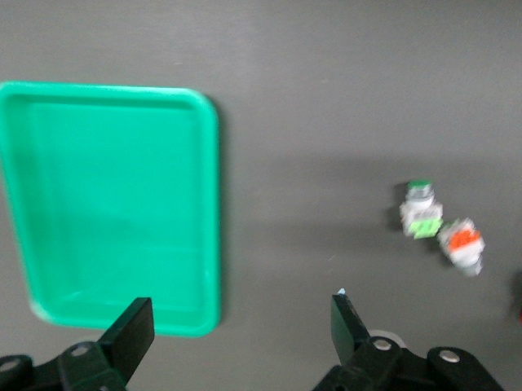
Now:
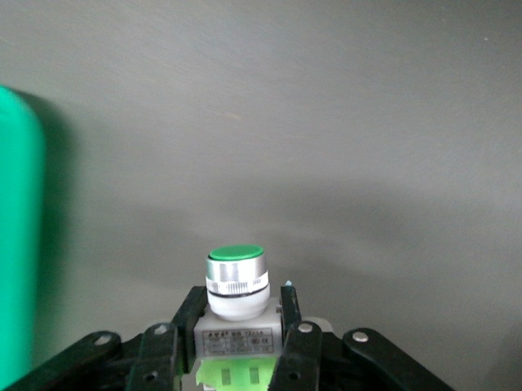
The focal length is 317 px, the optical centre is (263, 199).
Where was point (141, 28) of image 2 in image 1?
[270, 43]
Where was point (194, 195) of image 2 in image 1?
[315, 138]
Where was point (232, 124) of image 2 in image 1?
[332, 89]
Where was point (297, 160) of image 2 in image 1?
[375, 102]
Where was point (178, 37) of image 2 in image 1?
[292, 43]
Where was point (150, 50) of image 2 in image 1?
[277, 55]
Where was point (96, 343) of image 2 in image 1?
on the gripper
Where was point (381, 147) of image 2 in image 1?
[426, 83]
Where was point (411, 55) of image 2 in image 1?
[437, 21]
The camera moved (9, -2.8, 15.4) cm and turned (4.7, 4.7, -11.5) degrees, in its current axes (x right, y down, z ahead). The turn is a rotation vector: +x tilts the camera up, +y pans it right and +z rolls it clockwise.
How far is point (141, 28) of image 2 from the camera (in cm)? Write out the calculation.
Match in image 1: (270, 43)
Lens distortion: small
Without the rotation = (270, 43) rotated by (-4.7, -4.7, 11.5) degrees = (272, 76)
Parallax in x = 272 - 141 = 131 px
Pixels from centre = 272 - 263 = 9 px
Depth = (focal length * move right - pixels from centre * move ahead) / parallax = (317 * 9 - 9 * 15.4) / 131 = (2853 - 138.6) / 131 = 2714.4 / 131 = 20.7 cm
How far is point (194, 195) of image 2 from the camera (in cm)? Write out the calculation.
Match in image 1: (315, 138)
Lens distortion: small
Without the rotation = (315, 138) rotated by (-4.7, -4.7, 11.5) degrees = (297, 174)
Parallax in x = 297 - 194 = 103 px
Pixels from centre = 297 - 263 = 34 px
Depth = (focal length * move right - pixels from centre * move ahead) / parallax = (317 * 9 - 34 * 15.4) / 103 = (2853 - 523.6) / 103 = 2329.4 / 103 = 22.6 cm
